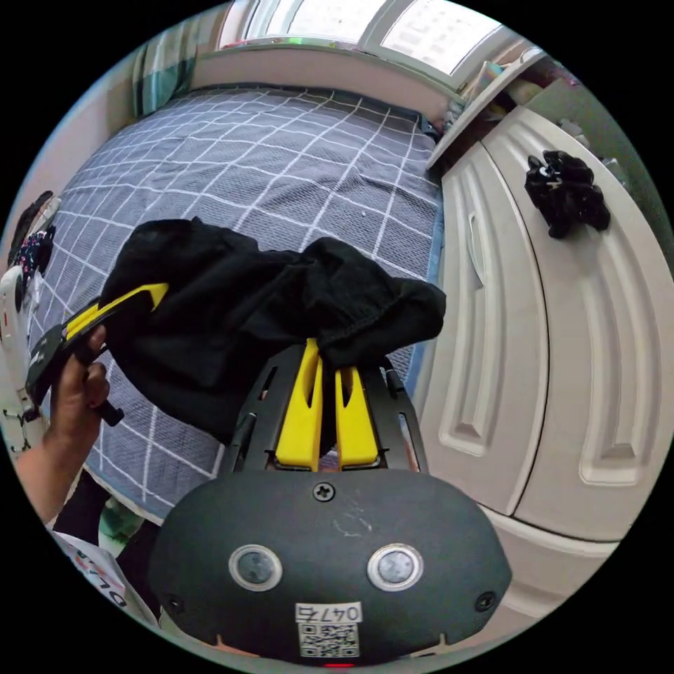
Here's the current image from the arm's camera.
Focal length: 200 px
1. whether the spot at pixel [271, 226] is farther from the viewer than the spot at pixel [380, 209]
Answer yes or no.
no
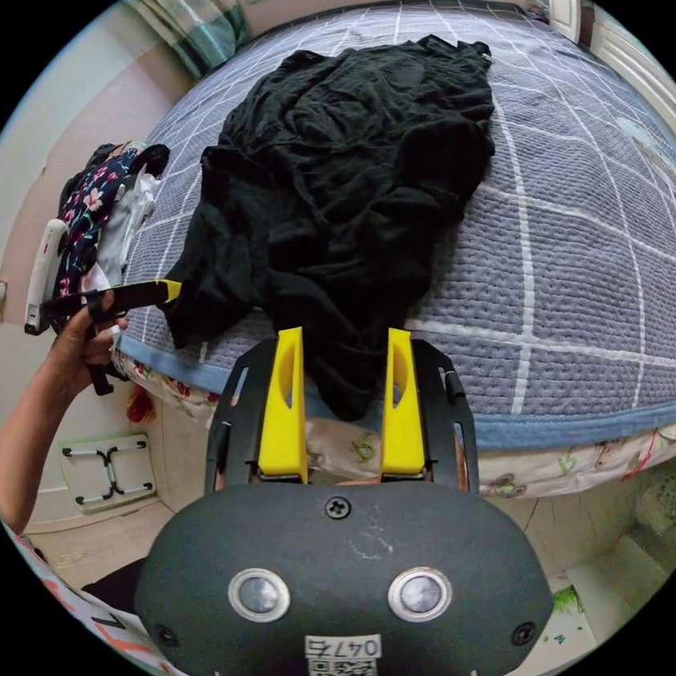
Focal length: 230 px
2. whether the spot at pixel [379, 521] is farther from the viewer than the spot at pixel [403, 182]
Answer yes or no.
no
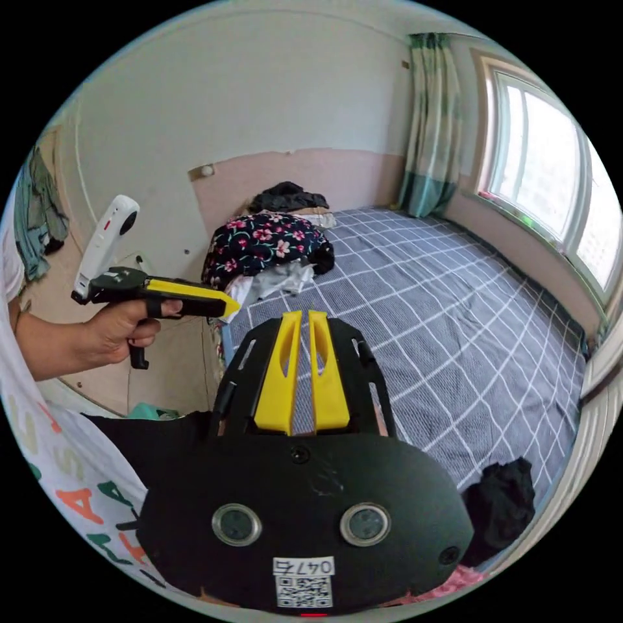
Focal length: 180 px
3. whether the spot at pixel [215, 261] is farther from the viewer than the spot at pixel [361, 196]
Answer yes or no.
no
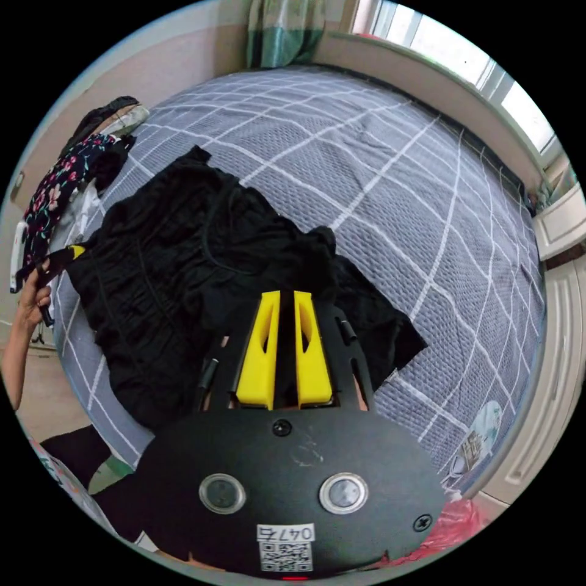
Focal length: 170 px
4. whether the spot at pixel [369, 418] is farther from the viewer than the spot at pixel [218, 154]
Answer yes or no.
no
